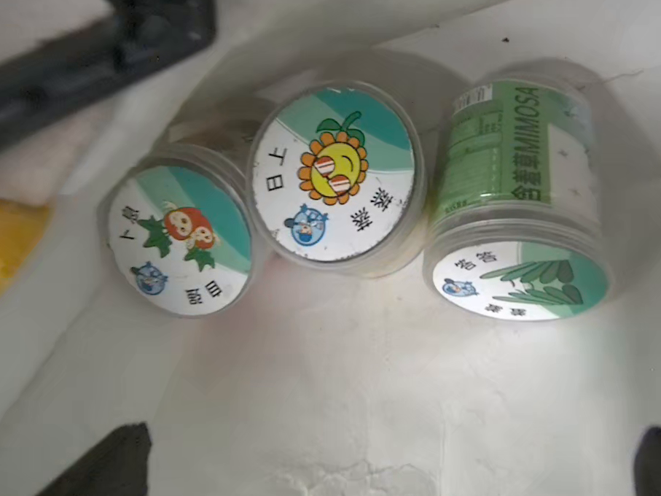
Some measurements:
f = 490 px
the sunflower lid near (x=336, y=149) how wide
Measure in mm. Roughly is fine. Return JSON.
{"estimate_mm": 75}
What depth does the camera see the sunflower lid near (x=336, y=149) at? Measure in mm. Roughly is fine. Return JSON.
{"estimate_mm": 209}
